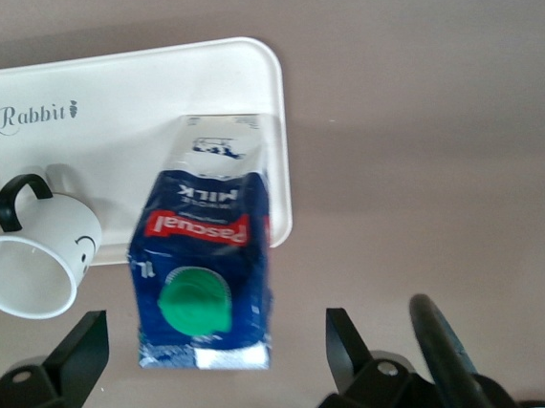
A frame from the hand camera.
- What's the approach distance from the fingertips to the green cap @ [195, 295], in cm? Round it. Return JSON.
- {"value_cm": 1}
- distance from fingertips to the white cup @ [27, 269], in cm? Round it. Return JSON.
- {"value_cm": 28}
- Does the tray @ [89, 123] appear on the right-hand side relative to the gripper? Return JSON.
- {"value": false}
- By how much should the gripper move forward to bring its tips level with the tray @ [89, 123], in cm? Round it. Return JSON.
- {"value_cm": 20}
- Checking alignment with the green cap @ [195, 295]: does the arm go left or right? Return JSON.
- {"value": "left"}
